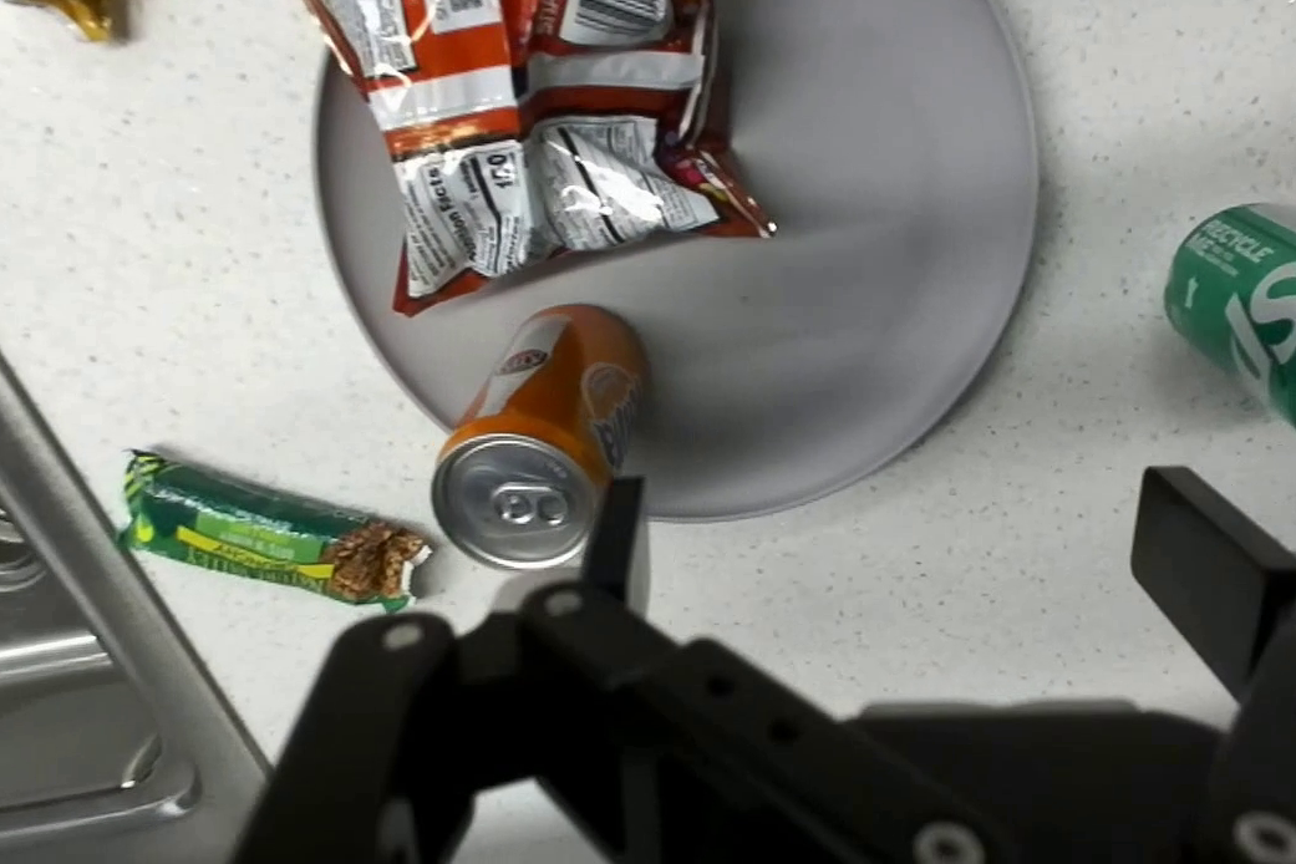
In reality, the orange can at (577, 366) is 5.2 centimetres wide.
